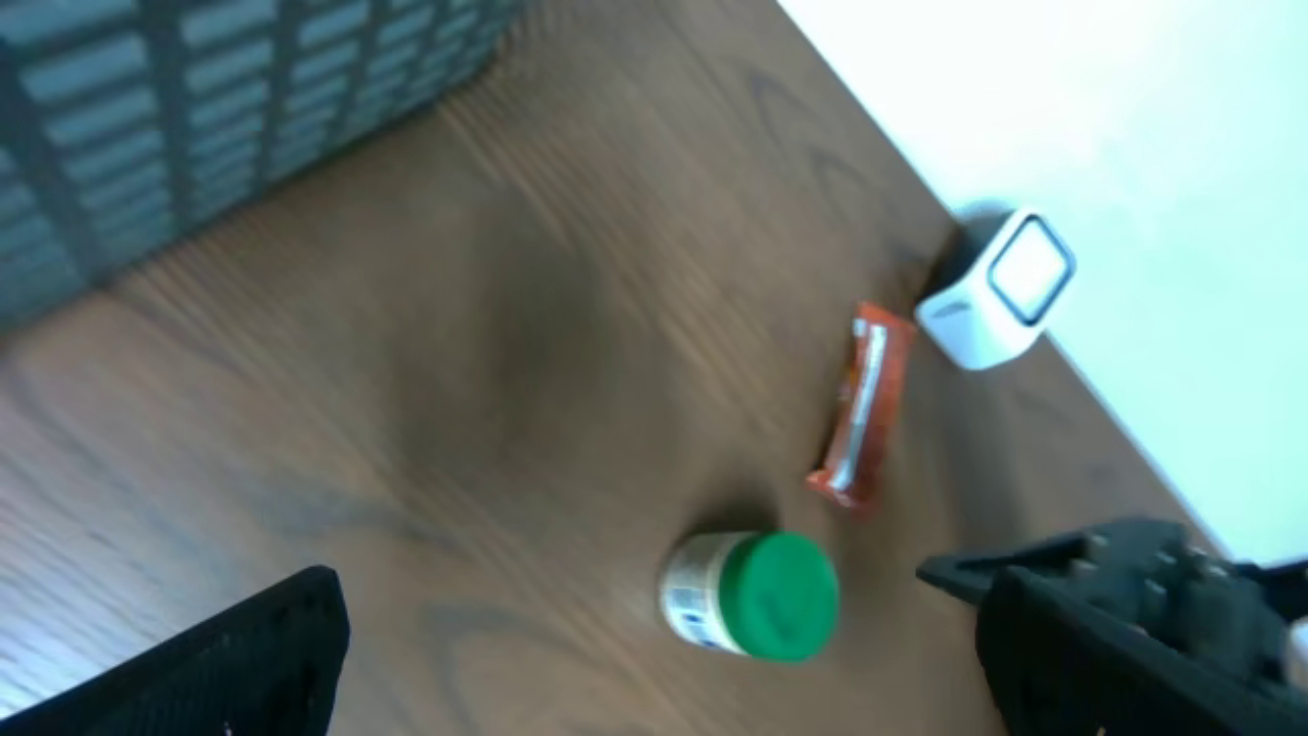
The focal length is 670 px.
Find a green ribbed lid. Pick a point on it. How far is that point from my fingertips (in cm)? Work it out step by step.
Where the fingertips would meet: at (651, 603), depth ≈ 9.5 cm
Green ribbed lid: at (779, 589), depth ≈ 34.7 cm
Ahead = object depth − fingertip depth = 34.7 − 9.5 = 25.2 cm
Right of the fingertips ≈ 6.4 cm
Down from the fingertips ≈ 8.2 cm
Straight-line distance = √(ahead² + right² + down²) = √(25.2² + 6.4² + 8.2²) = 27.3 cm
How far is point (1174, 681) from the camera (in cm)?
6.2
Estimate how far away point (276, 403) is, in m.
0.323
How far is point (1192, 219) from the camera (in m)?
0.558
